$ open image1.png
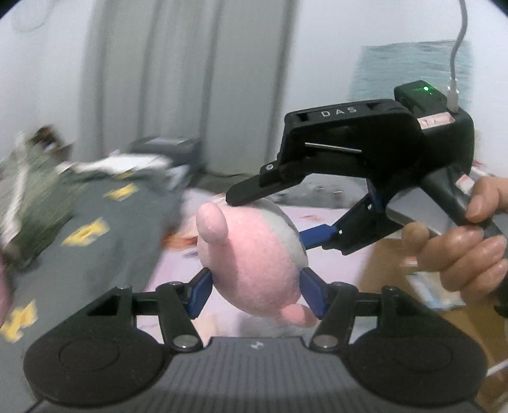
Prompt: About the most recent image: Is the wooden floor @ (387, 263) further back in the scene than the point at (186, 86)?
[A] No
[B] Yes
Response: A

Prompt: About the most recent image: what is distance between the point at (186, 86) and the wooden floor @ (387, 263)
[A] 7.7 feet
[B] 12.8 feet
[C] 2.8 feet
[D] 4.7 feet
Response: A

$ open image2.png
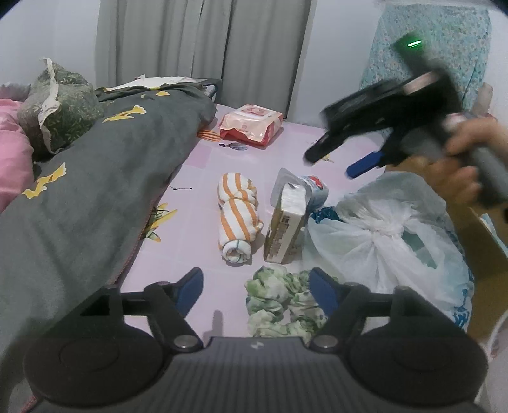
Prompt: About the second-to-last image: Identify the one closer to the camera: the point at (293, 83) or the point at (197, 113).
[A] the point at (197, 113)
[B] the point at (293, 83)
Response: B

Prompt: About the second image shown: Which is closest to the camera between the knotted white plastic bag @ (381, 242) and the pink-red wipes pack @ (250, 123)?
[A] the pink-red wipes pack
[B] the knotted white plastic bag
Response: B

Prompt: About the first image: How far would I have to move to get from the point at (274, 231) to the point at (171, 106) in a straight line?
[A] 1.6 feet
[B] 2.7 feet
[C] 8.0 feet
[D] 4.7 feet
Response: C

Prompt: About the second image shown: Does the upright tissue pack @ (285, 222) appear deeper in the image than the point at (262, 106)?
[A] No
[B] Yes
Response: A

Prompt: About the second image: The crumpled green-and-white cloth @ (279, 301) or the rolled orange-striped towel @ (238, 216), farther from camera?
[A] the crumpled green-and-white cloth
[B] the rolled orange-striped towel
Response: B

